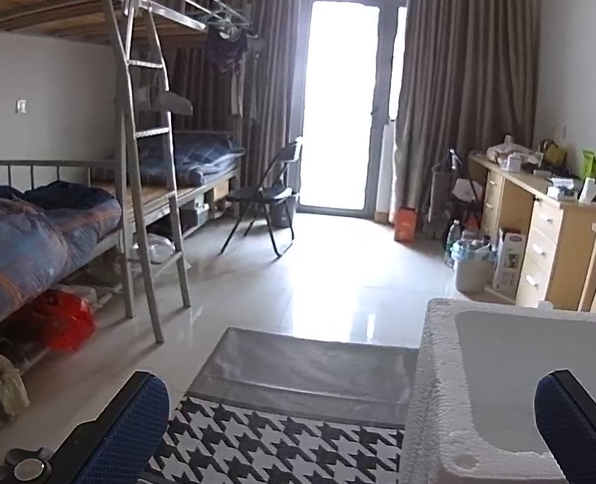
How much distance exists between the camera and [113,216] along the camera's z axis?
1.756 metres

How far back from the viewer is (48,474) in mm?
66

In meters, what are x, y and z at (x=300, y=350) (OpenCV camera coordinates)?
(0.002, 0.133, 0.539)

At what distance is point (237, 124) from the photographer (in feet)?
11.634

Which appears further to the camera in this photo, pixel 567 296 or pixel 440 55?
pixel 440 55

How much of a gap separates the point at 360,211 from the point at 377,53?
144.3 centimetres

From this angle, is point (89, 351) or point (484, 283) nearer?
point (89, 351)

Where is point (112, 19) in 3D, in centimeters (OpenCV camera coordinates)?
(-75.2, -86.4, 148.1)

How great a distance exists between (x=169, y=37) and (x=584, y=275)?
2841mm

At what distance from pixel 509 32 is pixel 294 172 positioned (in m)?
2.270

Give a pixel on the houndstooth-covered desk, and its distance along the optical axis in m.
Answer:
(268, 472), 0.342 m

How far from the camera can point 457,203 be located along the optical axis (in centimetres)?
308.9

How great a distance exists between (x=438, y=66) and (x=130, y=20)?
2.593 metres

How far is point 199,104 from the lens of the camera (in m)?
3.749

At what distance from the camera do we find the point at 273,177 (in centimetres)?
338.4

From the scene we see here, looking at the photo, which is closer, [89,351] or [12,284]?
[12,284]

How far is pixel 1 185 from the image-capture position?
1902 millimetres

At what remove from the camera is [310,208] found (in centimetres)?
406.6
